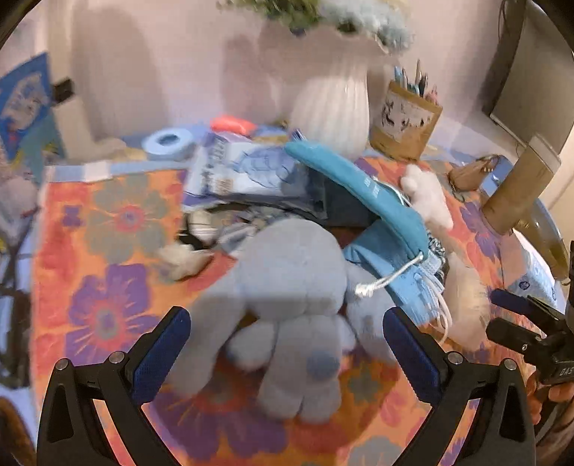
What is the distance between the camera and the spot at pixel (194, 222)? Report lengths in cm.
approximately 16.9 centimeters
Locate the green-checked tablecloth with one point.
no green-checked tablecloth in view
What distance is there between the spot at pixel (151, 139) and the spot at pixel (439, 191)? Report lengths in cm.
approximately 39.1 centimeters
